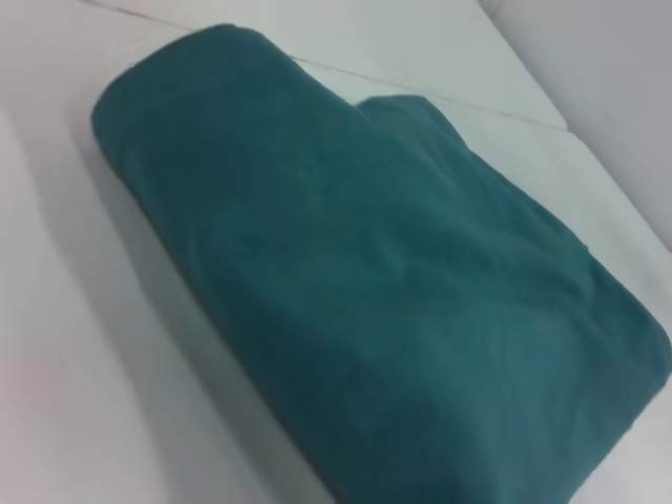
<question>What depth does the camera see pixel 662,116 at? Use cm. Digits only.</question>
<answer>70.9</answer>
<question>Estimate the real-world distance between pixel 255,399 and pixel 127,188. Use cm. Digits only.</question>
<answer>9.7</answer>
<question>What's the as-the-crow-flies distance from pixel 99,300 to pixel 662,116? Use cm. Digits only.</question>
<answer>68.6</answer>
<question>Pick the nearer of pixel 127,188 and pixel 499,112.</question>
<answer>pixel 127,188</answer>
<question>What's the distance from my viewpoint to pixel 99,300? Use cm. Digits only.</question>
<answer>21.1</answer>
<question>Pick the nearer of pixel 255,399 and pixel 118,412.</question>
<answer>pixel 118,412</answer>
